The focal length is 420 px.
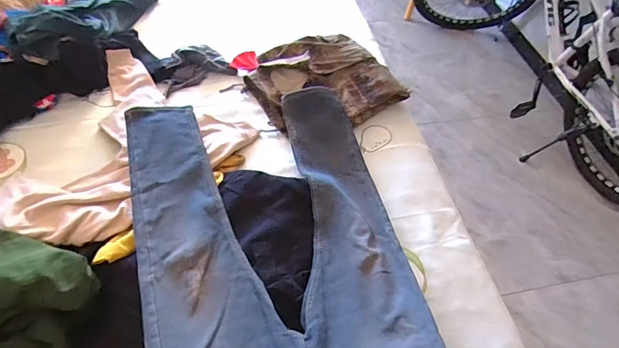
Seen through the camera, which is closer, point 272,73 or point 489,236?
point 272,73

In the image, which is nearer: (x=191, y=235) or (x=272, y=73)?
(x=191, y=235)

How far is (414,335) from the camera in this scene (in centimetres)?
71.9

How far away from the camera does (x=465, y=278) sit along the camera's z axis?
93.0cm

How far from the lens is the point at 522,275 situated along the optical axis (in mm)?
1530

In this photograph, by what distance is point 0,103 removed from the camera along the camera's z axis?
1.107 meters

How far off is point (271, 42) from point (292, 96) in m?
0.439

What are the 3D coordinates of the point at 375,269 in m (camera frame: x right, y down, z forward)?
(0.131, 0.188, 0.835)

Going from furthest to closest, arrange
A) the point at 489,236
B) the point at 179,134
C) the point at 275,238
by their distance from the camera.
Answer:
the point at 489,236 > the point at 179,134 > the point at 275,238

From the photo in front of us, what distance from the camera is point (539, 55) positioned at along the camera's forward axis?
221.0 centimetres

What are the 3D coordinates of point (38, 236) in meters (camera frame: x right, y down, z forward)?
(-0.547, 0.126, 0.851)

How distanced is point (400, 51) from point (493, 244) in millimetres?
1251

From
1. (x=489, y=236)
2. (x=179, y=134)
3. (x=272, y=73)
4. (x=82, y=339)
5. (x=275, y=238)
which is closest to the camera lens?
(x=82, y=339)

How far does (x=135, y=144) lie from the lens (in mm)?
1019

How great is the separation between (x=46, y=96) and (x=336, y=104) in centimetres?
79.6

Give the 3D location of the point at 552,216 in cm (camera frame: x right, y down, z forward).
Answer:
(100.7, 17.4, 174.6)

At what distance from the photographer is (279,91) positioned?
1.197 meters

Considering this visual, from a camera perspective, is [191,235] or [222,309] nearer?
[222,309]

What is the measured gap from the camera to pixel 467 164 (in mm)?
1858

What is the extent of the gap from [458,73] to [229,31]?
4.325 feet

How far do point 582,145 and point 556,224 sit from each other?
14.18 inches

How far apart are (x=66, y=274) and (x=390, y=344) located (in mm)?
583

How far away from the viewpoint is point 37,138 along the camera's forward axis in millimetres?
1100
